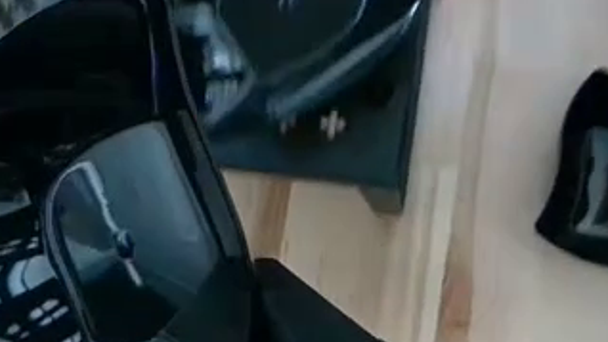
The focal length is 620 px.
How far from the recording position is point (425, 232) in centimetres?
34.6

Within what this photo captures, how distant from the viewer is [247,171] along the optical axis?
8.33 inches

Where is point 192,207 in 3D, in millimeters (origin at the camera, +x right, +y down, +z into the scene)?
(-21, 7, 116)

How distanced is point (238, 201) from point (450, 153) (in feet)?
0.40

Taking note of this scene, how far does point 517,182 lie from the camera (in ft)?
1.13

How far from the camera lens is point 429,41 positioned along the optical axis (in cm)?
36.5

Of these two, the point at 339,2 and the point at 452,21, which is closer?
the point at 339,2

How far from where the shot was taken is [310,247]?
0.35 m

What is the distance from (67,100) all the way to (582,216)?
0.28 meters

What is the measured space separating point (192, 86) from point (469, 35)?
8.28 inches

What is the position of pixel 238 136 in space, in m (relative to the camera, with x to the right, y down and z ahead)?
(-0.023, -0.012, 0.212)

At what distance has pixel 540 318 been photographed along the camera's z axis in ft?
1.08

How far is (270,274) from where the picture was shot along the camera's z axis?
0.325 ft

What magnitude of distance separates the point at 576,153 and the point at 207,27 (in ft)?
0.69

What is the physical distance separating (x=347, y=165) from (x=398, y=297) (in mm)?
158

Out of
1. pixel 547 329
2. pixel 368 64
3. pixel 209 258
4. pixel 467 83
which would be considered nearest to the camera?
pixel 209 258

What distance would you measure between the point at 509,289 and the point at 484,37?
13.6 centimetres

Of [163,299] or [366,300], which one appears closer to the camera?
[163,299]

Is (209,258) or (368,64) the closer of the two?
(209,258)

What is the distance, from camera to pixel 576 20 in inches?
13.95

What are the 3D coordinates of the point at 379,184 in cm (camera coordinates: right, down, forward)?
(2.3, 0.4, 20.3)

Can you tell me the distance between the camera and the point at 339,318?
0.272 ft

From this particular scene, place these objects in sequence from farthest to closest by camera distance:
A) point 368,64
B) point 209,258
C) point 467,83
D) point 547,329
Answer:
1. point 467,83
2. point 547,329
3. point 368,64
4. point 209,258
